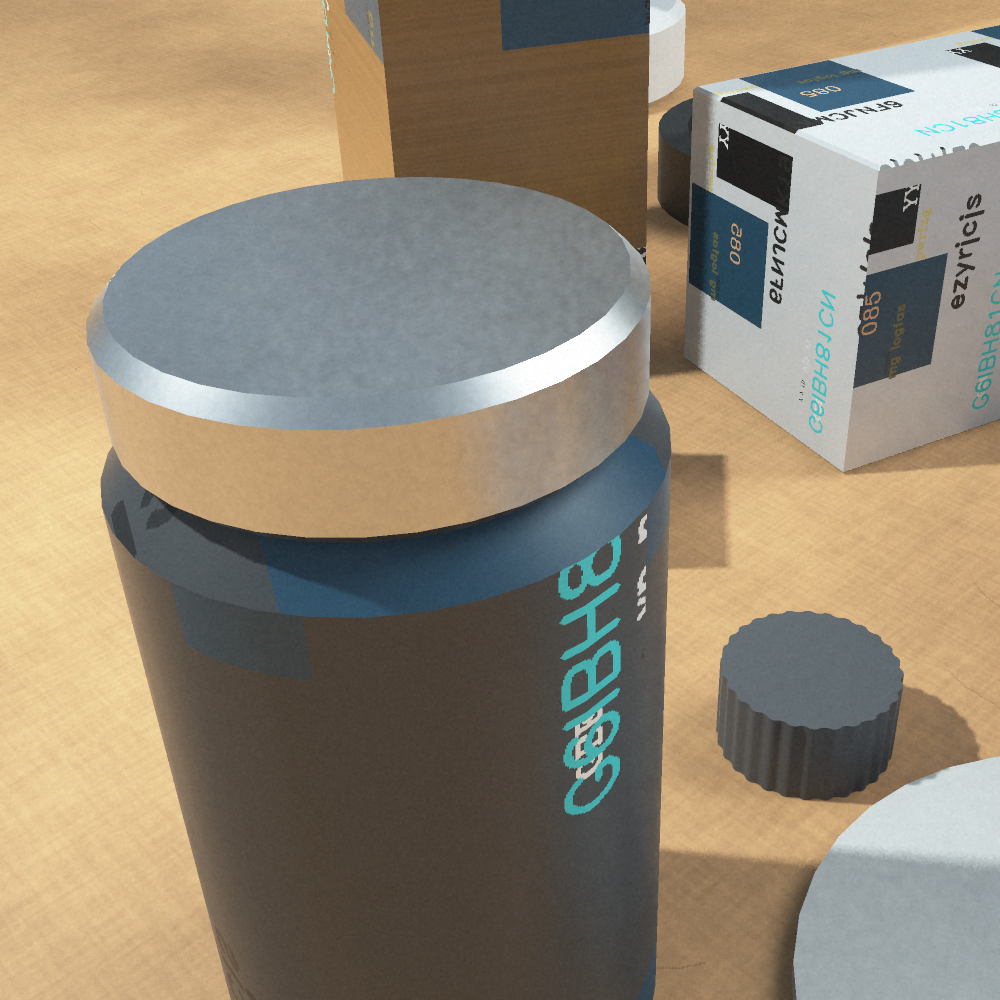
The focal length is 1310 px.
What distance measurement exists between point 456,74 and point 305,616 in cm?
21.1

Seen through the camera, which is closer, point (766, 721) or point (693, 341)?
point (766, 721)

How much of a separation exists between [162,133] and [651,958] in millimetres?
455

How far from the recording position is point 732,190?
31.3cm

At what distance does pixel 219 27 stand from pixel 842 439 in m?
0.51

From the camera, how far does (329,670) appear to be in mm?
120

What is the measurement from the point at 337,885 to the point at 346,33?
0.854 ft

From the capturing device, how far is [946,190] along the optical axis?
0.28 meters

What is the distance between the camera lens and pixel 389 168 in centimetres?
31.2

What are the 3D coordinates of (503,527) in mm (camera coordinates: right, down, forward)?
(0, 3, 120)

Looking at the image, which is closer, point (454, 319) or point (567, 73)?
point (454, 319)

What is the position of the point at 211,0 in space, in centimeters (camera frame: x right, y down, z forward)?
(-16.4, -28.3, 74.1)

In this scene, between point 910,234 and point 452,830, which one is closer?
point 452,830

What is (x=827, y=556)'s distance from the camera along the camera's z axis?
0.28m

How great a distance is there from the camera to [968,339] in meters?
0.30

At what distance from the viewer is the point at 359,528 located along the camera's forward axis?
4.49 inches

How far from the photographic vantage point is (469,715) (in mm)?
125
